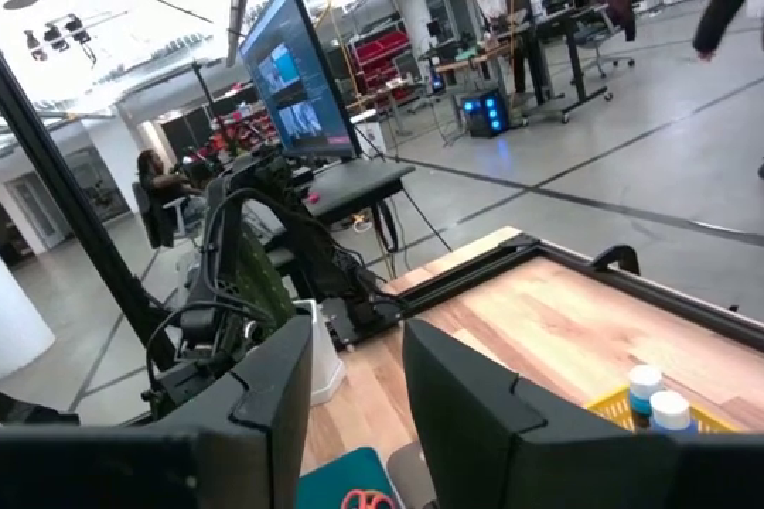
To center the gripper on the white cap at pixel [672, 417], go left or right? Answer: right
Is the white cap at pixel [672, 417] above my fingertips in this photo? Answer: no
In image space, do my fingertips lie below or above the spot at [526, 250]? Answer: below
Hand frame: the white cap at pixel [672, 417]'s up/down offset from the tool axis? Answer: down by 0.215 metres
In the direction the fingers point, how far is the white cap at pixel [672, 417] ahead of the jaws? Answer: about 0.227 metres
